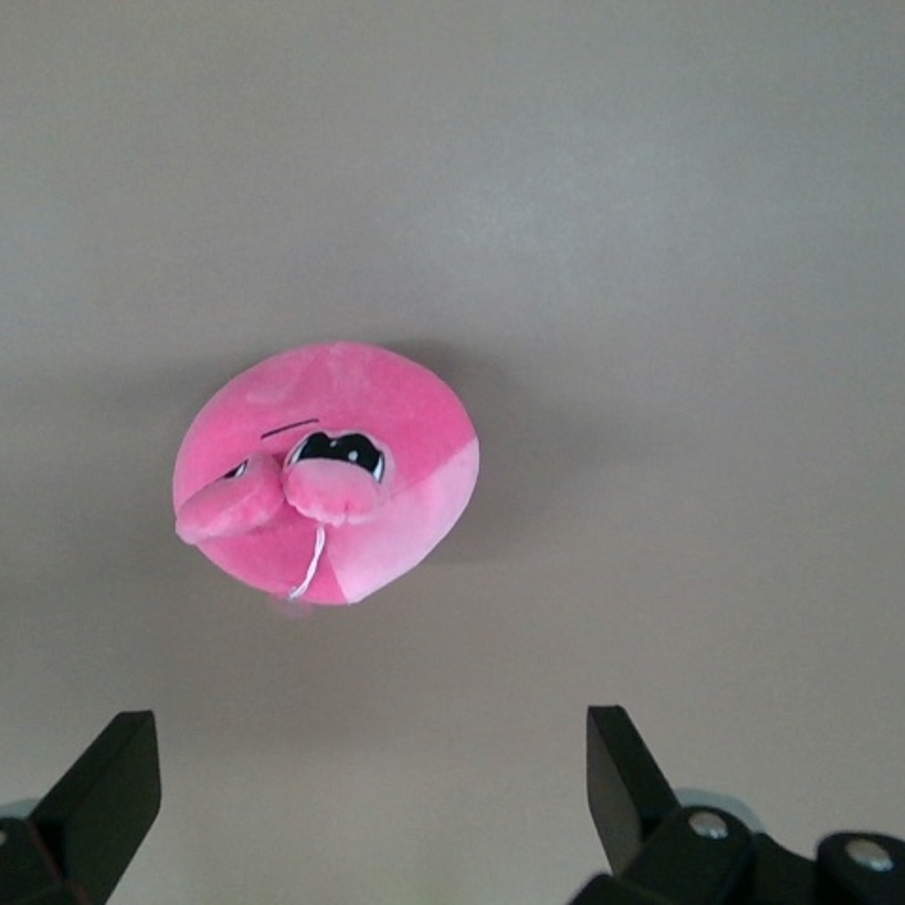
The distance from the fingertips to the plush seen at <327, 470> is 20 centimeters.
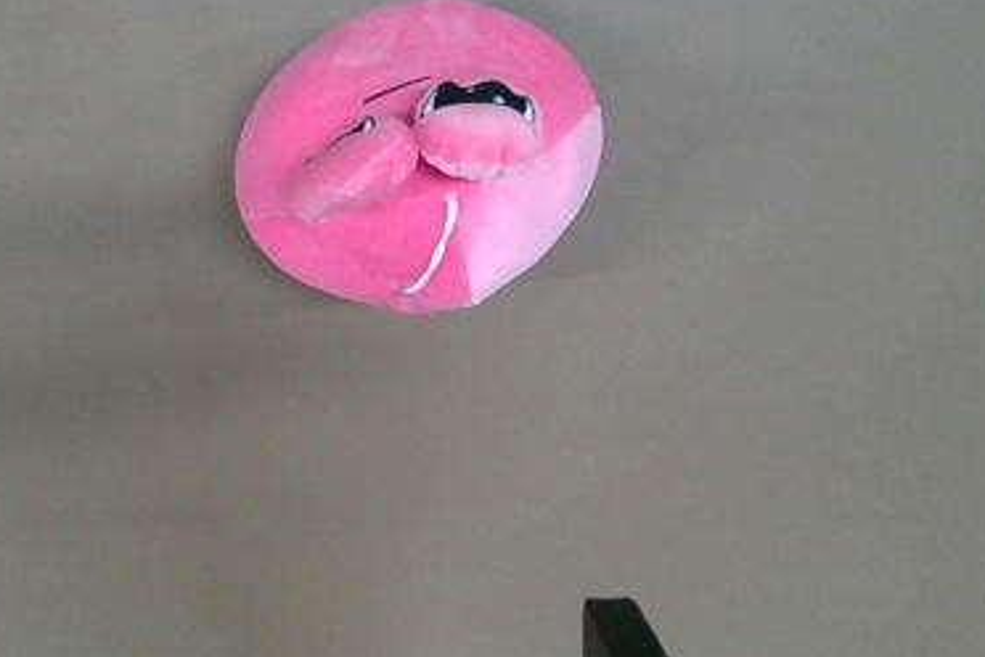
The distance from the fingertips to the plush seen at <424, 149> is 30 centimeters.
